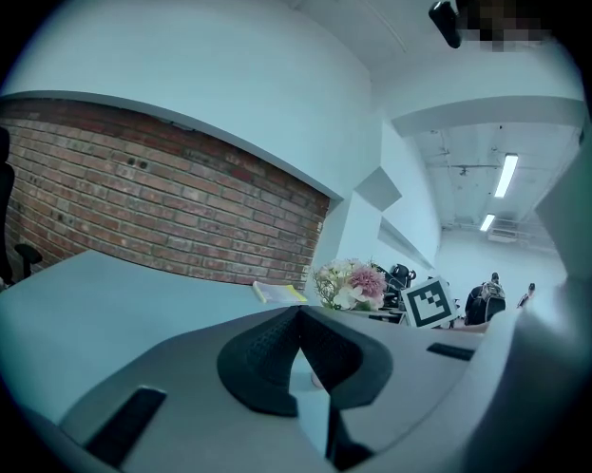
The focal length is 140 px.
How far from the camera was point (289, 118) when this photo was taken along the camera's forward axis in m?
0.61

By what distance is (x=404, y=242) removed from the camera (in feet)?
5.60

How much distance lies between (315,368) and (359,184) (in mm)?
921

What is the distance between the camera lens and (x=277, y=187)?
779mm

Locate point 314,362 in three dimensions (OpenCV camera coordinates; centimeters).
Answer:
(1.3, 9.2, 8.4)

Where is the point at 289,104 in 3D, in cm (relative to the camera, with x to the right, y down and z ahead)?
(-3.6, -68.9, 59.2)

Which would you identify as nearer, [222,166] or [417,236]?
[222,166]

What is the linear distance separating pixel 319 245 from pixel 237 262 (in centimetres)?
54.0

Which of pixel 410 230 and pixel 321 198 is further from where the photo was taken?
pixel 410 230

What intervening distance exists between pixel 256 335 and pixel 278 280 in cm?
82.9

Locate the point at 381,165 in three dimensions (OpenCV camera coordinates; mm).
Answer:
(497, -413, 712)

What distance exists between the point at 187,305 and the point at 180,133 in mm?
742

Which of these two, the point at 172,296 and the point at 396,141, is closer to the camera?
the point at 172,296

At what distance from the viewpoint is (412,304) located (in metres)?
0.16

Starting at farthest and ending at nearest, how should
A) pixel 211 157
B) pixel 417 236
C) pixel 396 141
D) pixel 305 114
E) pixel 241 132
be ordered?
pixel 417 236, pixel 396 141, pixel 305 114, pixel 211 157, pixel 241 132

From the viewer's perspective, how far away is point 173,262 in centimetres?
54.6

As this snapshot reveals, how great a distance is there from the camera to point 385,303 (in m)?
0.98

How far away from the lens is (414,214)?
163.4cm

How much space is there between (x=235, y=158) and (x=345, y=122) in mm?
775

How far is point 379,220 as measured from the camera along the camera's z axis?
3.377 feet

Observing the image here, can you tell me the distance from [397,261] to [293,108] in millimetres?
2186

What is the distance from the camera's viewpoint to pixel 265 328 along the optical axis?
7.4 centimetres

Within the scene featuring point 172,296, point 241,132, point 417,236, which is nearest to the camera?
point 172,296
